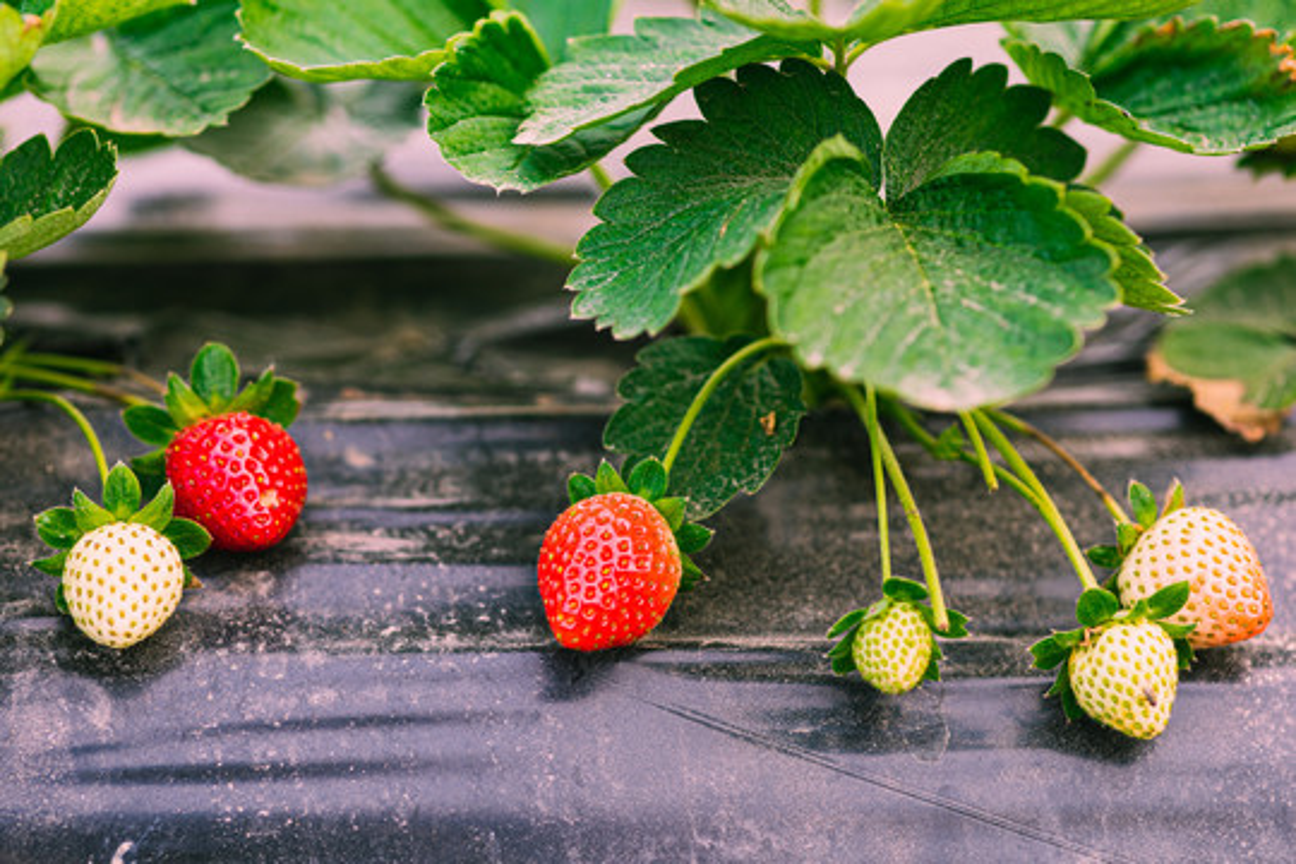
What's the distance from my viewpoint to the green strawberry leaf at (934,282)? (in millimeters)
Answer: Approximately 348 millimeters
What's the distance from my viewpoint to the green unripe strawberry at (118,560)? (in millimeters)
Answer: Approximately 361 millimeters
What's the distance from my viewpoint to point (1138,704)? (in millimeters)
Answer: Approximately 352 millimeters
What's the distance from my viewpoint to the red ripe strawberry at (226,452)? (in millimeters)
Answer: Approximately 390 millimeters
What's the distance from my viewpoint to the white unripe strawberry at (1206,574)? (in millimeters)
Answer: Approximately 371 millimeters
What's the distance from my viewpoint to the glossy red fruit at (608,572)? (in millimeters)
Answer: Approximately 361 millimeters
